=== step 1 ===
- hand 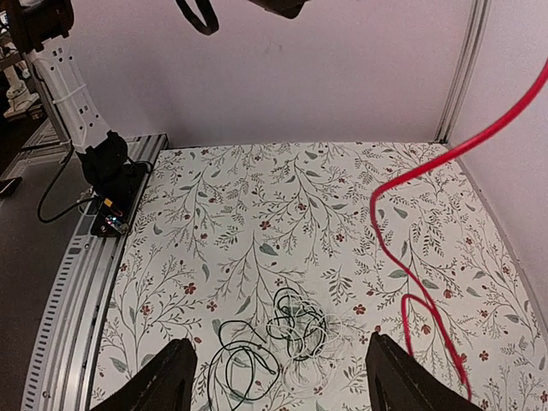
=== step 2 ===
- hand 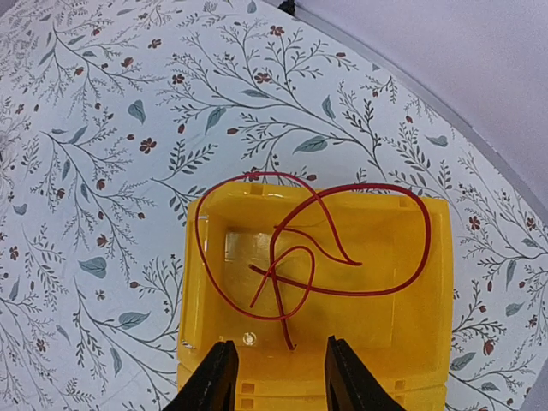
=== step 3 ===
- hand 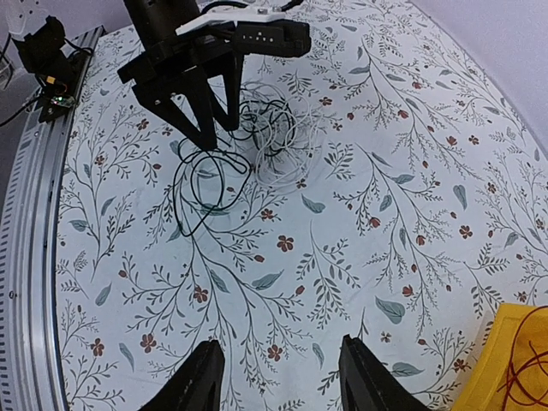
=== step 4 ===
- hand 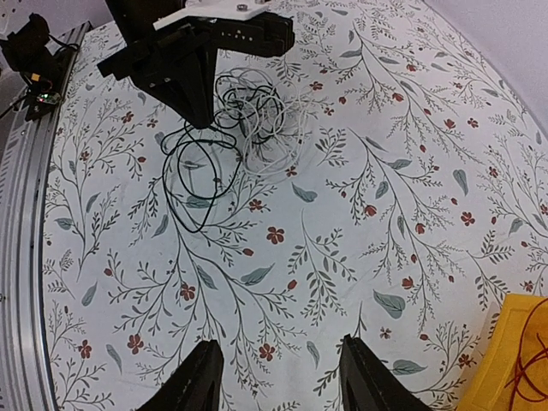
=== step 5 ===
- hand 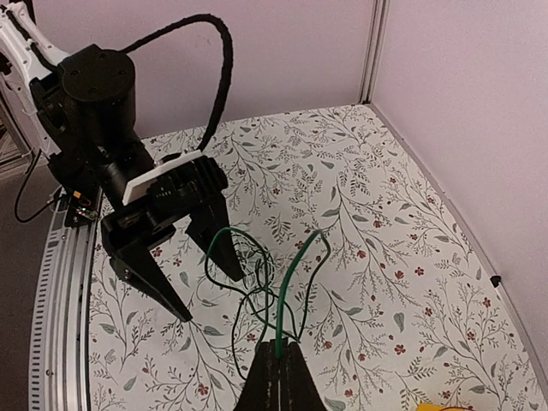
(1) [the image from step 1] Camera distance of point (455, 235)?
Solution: 461mm.
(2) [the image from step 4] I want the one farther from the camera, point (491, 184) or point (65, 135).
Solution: Point (65, 135).
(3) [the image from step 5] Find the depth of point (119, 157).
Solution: 222mm.
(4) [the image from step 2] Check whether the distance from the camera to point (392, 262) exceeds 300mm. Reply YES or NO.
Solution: NO.
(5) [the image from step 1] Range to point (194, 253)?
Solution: 454mm.
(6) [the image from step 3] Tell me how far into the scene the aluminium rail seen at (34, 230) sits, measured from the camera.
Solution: 301mm.
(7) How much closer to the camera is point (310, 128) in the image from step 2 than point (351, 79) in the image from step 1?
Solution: 333mm.
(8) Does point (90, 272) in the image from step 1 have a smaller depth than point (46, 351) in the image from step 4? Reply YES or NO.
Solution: NO.
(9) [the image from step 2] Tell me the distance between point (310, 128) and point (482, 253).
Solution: 210mm.
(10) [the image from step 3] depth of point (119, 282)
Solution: 270mm.
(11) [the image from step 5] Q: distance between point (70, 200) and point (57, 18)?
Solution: 424mm.
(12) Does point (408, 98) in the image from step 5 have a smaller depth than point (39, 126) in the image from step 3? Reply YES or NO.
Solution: NO.
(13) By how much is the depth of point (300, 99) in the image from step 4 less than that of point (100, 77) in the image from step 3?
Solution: 97mm.
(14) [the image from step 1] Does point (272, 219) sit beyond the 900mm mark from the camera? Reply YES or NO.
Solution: NO.
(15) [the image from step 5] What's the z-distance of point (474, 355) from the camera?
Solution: 344mm.
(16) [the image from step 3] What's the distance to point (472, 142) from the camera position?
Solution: 326mm.
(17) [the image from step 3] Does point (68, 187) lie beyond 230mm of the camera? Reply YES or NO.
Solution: YES.
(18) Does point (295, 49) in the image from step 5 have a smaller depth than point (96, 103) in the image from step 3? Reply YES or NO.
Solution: NO.
